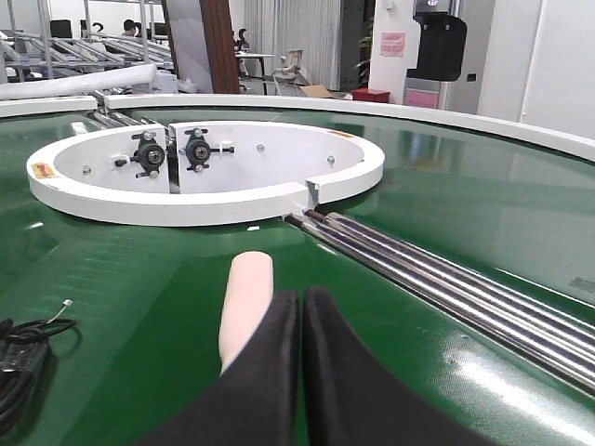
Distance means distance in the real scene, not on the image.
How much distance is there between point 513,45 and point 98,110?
290.2 cm

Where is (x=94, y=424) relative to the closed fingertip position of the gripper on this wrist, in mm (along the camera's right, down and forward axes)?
(-139, 117, 194)

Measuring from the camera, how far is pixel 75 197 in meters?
0.623

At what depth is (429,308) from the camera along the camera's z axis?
0.462m

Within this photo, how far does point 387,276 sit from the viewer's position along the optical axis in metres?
0.527

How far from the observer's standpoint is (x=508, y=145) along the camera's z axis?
1.183 metres

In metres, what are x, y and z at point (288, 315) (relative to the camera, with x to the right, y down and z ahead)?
(-0.002, 0.024, 0.103)

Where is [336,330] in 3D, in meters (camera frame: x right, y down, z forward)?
(0.008, 0.026, 0.097)

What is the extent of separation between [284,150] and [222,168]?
16.1 centimetres

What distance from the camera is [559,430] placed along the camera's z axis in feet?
1.043

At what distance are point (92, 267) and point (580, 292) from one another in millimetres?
536

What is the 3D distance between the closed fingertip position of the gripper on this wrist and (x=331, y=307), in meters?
0.013

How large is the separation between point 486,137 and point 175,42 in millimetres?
1606

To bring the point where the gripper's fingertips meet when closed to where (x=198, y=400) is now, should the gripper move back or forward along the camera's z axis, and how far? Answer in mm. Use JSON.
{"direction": "back", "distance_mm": 44}

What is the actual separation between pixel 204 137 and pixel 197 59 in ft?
3.719

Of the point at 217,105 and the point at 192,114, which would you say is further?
the point at 217,105

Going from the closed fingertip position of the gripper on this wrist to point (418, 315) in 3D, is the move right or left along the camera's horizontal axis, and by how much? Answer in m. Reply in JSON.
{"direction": "right", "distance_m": 0.117}

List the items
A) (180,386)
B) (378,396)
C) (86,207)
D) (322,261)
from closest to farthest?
1. (378,396)
2. (180,386)
3. (322,261)
4. (86,207)

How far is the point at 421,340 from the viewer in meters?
0.413

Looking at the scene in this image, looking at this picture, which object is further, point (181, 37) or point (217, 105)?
point (181, 37)

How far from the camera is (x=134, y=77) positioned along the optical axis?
1853mm

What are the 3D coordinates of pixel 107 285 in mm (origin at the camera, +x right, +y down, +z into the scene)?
(-198, 81, 478)

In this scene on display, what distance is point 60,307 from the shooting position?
440 millimetres

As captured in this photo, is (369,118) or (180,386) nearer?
(180,386)

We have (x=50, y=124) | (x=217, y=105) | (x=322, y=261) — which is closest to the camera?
(x=322, y=261)

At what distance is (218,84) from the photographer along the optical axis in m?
2.036

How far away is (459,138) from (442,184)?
0.446 metres
